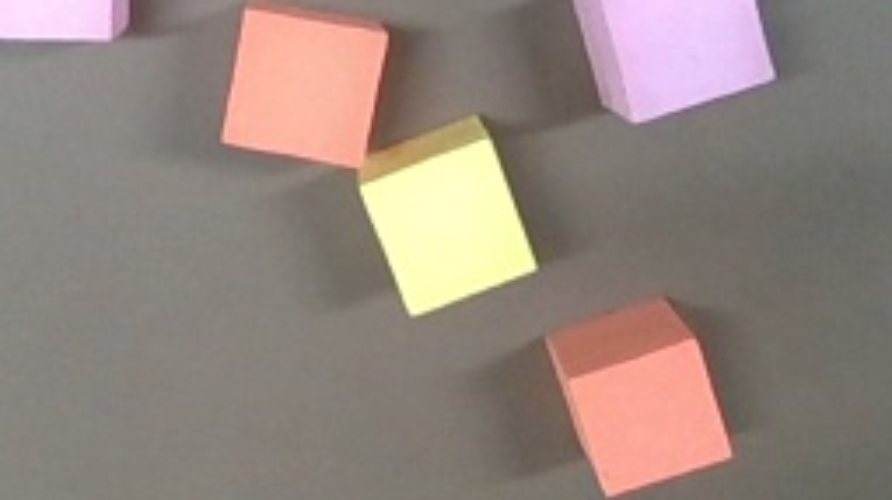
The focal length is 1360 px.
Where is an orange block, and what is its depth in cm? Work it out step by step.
Position in the image: (631, 368)
Edge pixels: (611, 312), (667, 478)
Size in pixels = sqrt((667 - 611)^2 + (478 - 312)^2) = 175 px
Physical size ≈ 8.1 cm
Distance = focal length * physical size / size in pixels = 1360 * 8.1 / 175 = 62.9 cm
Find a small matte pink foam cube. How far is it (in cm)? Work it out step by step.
Position in the image: (676, 36)
Edge pixels: (588, 58), (756, 9)
Size in pixels = sqrt((756 - 588)^2 + (58 - 9)^2) = 175 px
Physical size ≈ 7.3 cm
Distance = focal length * physical size / size in pixels = 1360 * 7.3 / 175 = 56.7 cm
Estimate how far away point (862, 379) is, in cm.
65.8
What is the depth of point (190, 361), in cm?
66.3
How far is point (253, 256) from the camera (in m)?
0.654
